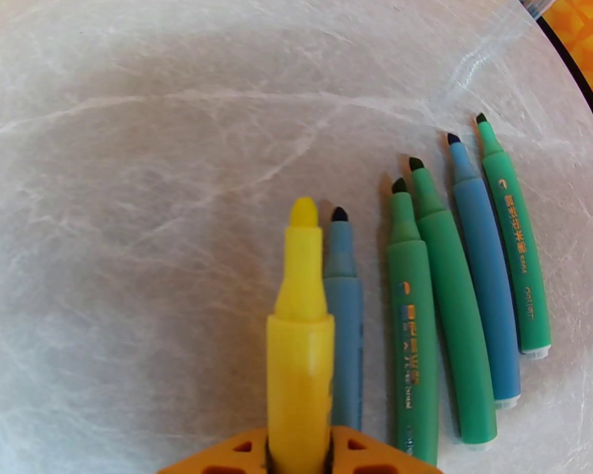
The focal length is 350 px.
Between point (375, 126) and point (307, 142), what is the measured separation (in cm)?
3.3

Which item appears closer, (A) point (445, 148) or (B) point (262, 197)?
(B) point (262, 197)

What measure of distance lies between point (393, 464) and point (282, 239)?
80 mm

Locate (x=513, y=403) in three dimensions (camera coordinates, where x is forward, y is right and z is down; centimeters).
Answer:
(10.5, 9.0, 6.6)

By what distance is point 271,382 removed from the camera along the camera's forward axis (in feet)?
0.22

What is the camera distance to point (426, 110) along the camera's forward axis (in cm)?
15.1

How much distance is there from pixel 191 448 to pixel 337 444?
53mm

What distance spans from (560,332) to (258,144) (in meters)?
0.18

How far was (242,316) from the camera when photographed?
0.359 feet

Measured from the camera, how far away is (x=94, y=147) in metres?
0.12

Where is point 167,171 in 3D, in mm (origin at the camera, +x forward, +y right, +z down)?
(118, -47, -25)

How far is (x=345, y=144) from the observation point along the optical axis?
0.14 m

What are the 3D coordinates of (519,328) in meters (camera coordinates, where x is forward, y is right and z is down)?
(0.126, 0.101, 0.039)

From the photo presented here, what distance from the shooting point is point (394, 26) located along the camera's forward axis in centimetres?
16.8

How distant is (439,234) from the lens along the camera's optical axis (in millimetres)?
118

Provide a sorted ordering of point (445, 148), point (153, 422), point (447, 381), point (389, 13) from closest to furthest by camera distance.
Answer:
point (153, 422)
point (447, 381)
point (445, 148)
point (389, 13)

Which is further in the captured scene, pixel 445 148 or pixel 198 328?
pixel 445 148

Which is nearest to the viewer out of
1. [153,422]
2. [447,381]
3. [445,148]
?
[153,422]

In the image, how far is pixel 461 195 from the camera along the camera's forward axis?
0.427ft

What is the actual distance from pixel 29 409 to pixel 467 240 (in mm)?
185

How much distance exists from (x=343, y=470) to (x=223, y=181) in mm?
99

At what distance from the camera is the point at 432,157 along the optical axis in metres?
0.14
